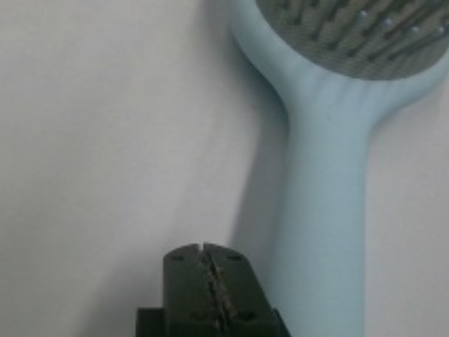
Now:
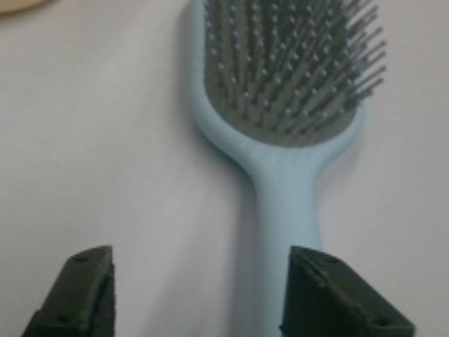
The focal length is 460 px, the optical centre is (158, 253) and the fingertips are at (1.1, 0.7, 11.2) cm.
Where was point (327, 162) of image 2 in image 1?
[399, 106]
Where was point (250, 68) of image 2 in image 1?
out of view
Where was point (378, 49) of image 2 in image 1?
out of view
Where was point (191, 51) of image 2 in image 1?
out of view
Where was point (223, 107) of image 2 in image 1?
[271, 4]
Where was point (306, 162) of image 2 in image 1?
[370, 101]
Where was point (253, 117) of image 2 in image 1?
[308, 25]
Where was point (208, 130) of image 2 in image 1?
[245, 36]
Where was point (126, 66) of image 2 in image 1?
out of view
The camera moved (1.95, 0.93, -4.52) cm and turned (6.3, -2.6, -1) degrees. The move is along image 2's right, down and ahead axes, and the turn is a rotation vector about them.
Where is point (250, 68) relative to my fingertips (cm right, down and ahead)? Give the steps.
In image 1: out of view, so can't triangulate
Depth by eye ≈ 18.7 cm
Right of the camera = (x - centre x) * depth / focal length = (250 - 158) * 18.7 / 460 = 3.7 cm
Down from the camera = (y - centre y) * depth / focal length = (68 - 253) * 18.7 / 460 = -7.5 cm
From the fingertips = (right, down, depth) - fingertips = (3.7, -7.5, 18.7) - (1.1, 0.7, 11.2) = (2.6, -8.2, 7.5) cm
Between the fingers? no
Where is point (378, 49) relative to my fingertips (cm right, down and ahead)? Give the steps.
In image 1: out of view, so can't triangulate
Depth by eye ≈ 22.3 cm
Right of the camera = (x - centre x) * depth / focal length = (378 - 158) * 22.3 / 460 = 10.7 cm
Down from the camera = (y - centre y) * depth / focal length = (49 - 253) * 22.3 / 460 = -9.9 cm
From the fingertips = (right, down, depth) - fingertips = (10.7, -9.9, 22.3) - (1.1, 0.7, 11.2) = (9.6, -10.6, 11.1) cm
Between the fingers? no
